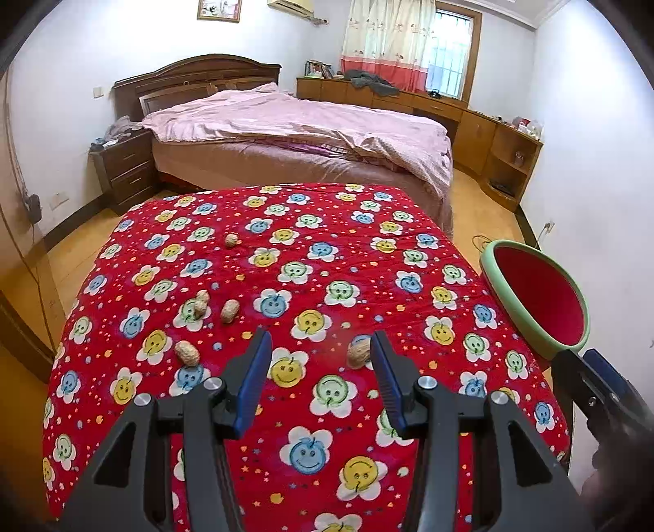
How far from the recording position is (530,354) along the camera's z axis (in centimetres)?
21.4

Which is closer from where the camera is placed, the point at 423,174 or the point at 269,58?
the point at 423,174

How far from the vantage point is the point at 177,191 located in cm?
149.1

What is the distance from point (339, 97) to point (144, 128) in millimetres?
2524

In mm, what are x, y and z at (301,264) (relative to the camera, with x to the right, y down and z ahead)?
(-27, -7, 296)

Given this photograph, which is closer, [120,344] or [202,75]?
[120,344]

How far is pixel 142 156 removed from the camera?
4.217 feet

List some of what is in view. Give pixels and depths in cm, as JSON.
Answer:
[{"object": "single shell", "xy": [231, 240], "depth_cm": 30.9}, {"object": "bed", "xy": [294, 131], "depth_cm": 101.9}]

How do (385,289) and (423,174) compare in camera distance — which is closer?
(385,289)

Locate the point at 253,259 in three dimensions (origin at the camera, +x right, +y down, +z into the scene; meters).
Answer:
(-0.087, -0.014, 0.300)

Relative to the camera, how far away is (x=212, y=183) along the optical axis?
1.26 meters

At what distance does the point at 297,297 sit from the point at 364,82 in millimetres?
3379

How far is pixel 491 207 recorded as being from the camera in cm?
194.7

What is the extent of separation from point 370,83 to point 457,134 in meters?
1.26

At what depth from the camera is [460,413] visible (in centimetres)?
6.4

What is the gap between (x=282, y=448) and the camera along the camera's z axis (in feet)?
0.49

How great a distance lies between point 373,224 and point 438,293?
0.507ft

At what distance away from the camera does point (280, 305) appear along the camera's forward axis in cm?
25.0
